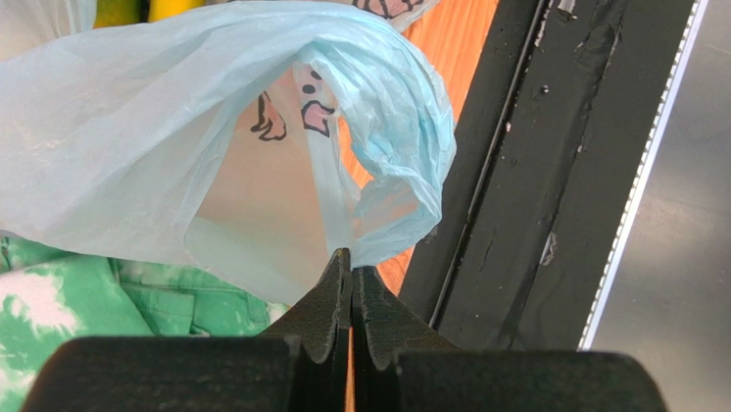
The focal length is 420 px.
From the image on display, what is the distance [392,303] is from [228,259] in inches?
6.02

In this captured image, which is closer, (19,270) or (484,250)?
(19,270)

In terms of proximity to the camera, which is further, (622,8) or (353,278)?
(622,8)

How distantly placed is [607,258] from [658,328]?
0.078 m

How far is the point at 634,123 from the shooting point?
0.349m

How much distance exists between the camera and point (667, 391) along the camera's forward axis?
1.179 ft

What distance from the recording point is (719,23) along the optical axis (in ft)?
1.175

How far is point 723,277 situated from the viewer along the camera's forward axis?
363mm

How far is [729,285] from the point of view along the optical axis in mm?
364

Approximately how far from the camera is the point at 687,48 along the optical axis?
355 millimetres

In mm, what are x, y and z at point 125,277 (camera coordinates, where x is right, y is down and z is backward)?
(-166, 49, -287)

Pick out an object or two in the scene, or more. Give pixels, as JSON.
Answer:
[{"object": "crinkly pale-blue plastic bag", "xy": [127, 137]}]

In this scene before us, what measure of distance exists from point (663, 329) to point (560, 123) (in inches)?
7.69

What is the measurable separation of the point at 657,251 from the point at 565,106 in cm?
14.5

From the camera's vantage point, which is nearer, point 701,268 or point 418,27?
point 418,27

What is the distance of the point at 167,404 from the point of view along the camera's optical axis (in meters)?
0.030

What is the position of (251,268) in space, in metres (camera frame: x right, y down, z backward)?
(-0.061, 0.033, -0.225)

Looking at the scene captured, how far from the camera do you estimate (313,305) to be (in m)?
0.096
